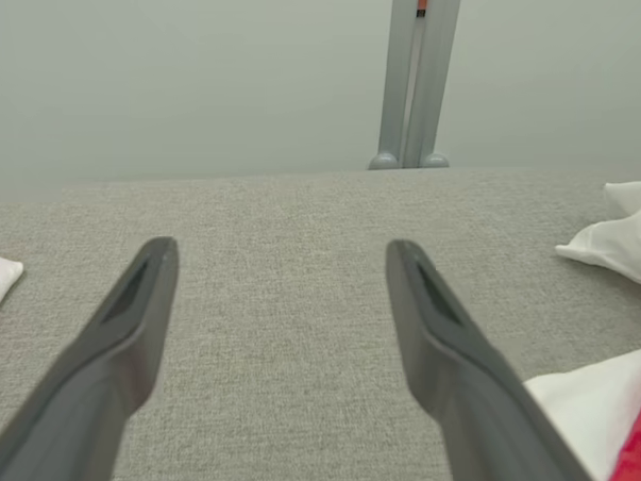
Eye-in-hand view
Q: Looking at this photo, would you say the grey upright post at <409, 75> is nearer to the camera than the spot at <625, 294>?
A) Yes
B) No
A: B
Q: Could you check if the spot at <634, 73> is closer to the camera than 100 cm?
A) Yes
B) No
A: A
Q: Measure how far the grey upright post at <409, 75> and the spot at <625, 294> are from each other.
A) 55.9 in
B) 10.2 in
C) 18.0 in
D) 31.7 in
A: C
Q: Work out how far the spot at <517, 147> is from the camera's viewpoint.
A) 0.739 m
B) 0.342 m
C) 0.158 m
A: A
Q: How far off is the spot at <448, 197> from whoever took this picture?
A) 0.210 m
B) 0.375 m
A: B
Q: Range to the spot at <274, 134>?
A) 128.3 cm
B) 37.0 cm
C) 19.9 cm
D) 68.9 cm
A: D
